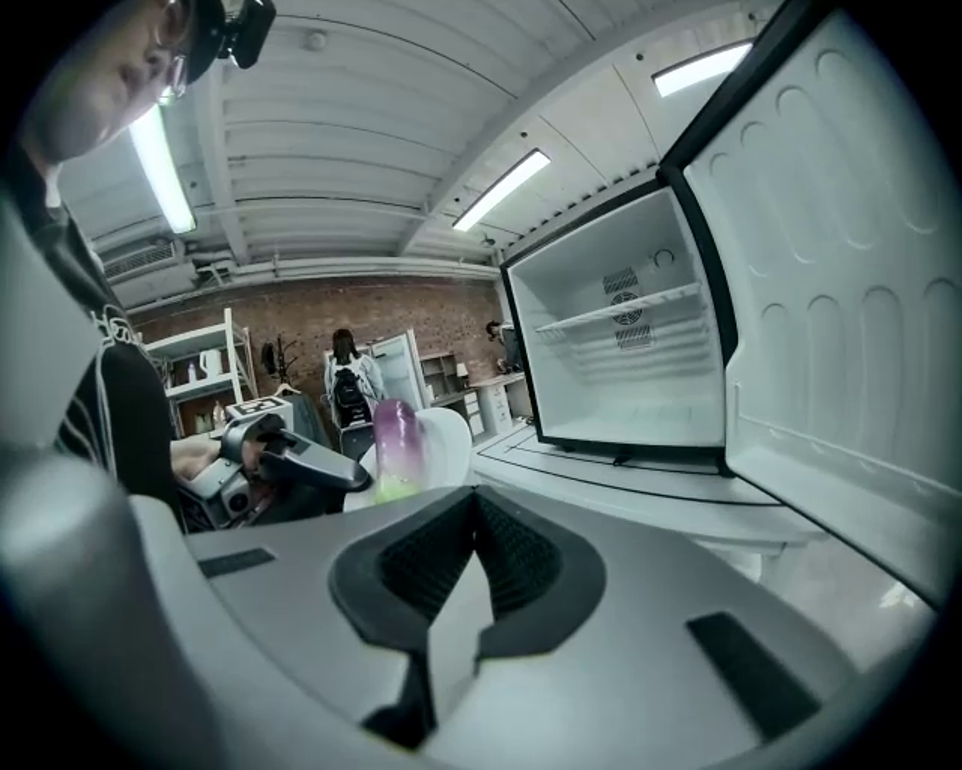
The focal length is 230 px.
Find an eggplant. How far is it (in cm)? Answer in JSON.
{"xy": [399, 439], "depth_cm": 17.4}
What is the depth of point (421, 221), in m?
2.250
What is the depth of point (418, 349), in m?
3.133
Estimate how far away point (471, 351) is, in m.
3.693
